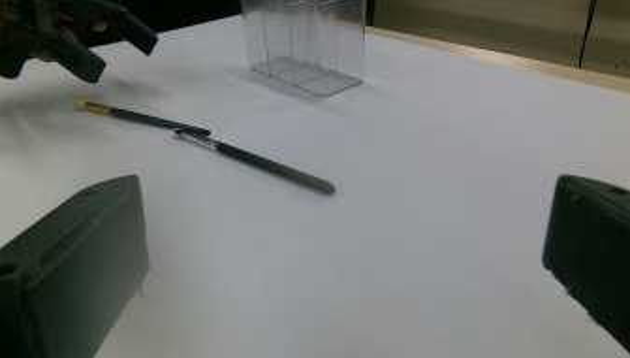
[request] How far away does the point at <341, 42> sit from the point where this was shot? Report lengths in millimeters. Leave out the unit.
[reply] 364
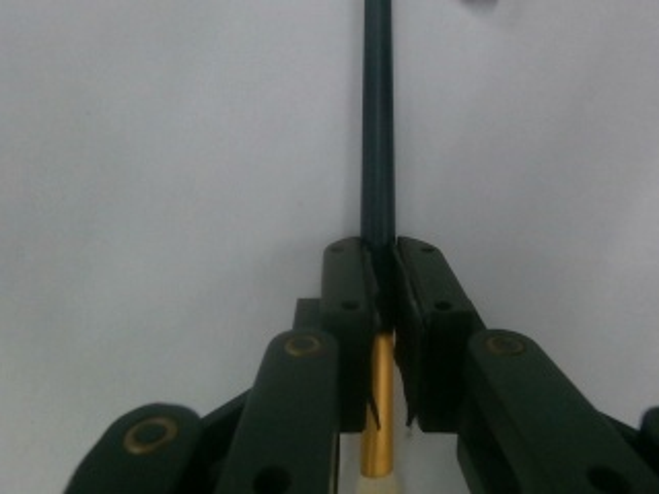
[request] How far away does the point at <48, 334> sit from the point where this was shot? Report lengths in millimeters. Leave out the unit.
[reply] 109
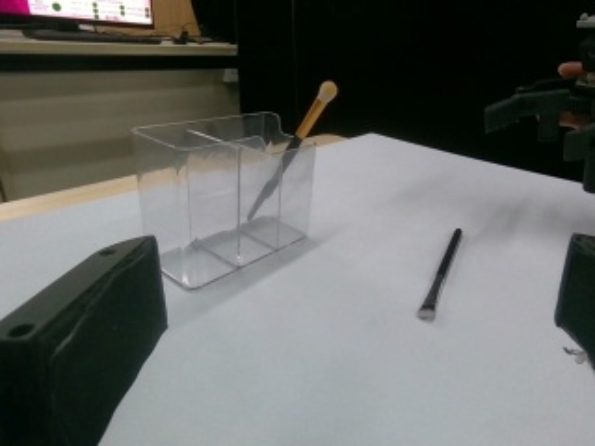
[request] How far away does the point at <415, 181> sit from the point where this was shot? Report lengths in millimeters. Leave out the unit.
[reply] 521
